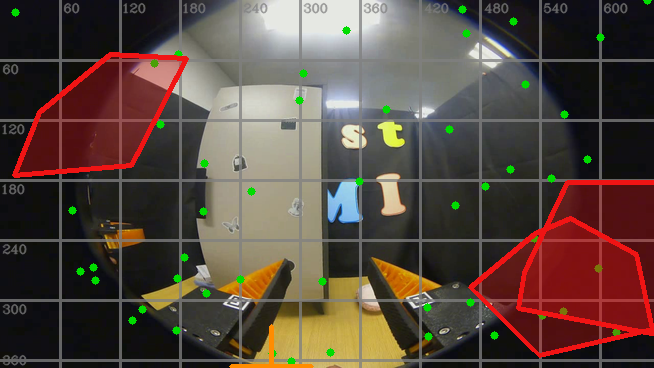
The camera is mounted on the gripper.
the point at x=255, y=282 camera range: 10 cm.
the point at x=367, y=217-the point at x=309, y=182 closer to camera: The point at x=309, y=182.
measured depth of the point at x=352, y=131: 114 cm.
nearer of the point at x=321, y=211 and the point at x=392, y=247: The point at x=321, y=211.
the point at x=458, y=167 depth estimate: 70 cm.
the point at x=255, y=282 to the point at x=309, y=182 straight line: 32 cm.
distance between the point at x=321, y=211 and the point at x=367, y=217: 64 cm.
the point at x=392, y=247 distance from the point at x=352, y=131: 95 cm.
